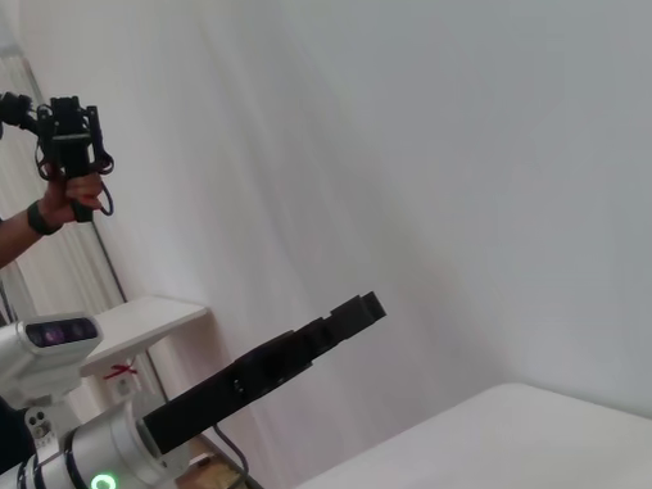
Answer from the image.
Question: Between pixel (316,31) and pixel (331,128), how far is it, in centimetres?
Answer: approx 13.0 cm

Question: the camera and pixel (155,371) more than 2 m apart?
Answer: yes

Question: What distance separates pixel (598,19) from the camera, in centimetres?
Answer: 61.0 cm or so.

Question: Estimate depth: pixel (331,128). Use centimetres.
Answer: The depth is 105.2 cm.

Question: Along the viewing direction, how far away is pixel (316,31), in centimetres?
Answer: Its depth is about 99.6 cm.

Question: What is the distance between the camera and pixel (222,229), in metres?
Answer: Roughly 1.609 m from the viewpoint.

